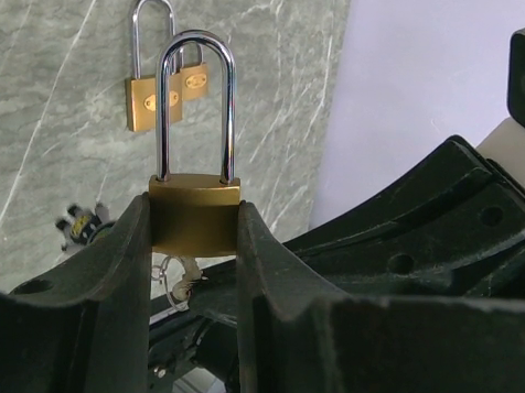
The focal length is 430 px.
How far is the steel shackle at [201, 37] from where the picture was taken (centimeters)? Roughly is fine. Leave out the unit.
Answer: 12
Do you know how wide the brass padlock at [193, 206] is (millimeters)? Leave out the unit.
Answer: 24
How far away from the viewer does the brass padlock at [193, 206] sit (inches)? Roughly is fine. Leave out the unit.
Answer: 5
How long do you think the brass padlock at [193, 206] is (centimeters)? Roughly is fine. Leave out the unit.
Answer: 7
